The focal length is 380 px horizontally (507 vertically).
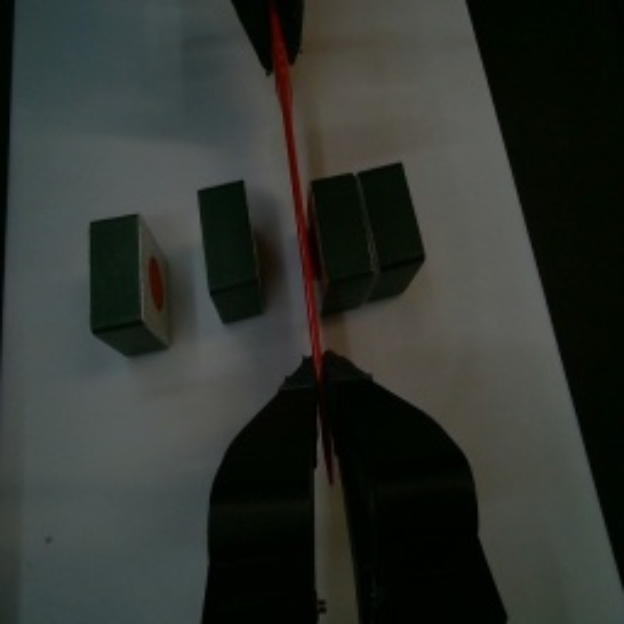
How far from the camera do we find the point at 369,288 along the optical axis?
0.154 meters

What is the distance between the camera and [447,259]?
185mm

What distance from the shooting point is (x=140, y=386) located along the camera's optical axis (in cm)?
16.7

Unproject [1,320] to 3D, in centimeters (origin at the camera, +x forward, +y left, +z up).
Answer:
(17.3, 14.5, -0.3)

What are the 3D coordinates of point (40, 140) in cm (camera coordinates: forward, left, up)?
(19.5, 14.3, 6.8)

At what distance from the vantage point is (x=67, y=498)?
0.511 feet

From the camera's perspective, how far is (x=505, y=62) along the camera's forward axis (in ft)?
0.708

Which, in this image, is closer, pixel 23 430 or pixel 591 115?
pixel 23 430

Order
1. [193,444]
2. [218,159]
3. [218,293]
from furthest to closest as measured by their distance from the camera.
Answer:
1. [218,159]
2. [193,444]
3. [218,293]

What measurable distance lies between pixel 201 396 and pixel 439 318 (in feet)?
0.372

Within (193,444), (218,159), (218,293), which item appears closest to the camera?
(218,293)

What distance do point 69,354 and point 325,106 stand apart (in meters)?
0.158

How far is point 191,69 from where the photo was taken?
0.206 meters

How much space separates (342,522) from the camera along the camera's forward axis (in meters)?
0.155

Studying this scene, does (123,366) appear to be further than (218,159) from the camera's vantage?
No

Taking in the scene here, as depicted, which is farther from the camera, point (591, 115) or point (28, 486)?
point (591, 115)

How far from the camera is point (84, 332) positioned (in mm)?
172

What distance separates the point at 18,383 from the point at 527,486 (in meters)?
0.226

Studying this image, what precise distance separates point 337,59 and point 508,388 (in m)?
0.159

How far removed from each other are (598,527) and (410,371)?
0.298 feet

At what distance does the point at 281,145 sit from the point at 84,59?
118 millimetres

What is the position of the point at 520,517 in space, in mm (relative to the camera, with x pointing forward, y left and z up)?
(157, -87, -65)

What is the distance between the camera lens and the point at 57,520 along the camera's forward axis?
0.154m
